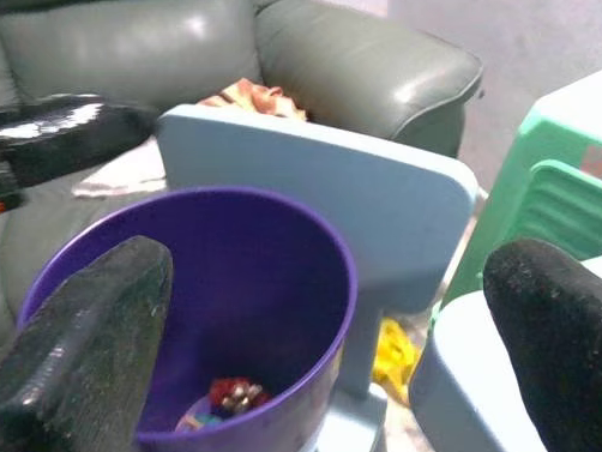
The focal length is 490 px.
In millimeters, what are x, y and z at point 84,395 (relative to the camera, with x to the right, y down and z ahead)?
(-29, 22, 63)

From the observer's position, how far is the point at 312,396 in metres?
0.372

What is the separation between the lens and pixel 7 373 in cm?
5.8

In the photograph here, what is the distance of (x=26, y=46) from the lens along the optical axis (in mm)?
978

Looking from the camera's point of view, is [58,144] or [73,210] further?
[73,210]

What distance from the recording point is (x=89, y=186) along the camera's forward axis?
830 millimetres

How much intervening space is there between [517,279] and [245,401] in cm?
59.4

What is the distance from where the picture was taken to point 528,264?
0.288 feet

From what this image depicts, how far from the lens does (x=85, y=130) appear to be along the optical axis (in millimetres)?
233

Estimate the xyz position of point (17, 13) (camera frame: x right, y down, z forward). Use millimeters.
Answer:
(-578, -432, 977)

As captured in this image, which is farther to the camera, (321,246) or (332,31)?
(332,31)

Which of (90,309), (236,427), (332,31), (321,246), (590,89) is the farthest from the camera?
(332,31)

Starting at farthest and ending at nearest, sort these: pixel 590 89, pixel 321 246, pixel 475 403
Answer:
pixel 590 89 > pixel 321 246 > pixel 475 403

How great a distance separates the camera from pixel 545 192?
2.218 feet

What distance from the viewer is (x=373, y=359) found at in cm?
62.4

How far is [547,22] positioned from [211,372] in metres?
0.950

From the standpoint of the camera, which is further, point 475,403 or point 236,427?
point 236,427

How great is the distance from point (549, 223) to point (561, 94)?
0.183 meters

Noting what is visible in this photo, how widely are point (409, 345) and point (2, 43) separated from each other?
3.405ft

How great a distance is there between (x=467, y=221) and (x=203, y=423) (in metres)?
0.425

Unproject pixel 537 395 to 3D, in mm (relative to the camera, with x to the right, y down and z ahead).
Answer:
(41, 29, 84)

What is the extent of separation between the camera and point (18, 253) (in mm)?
694

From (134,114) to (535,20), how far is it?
104.9 cm
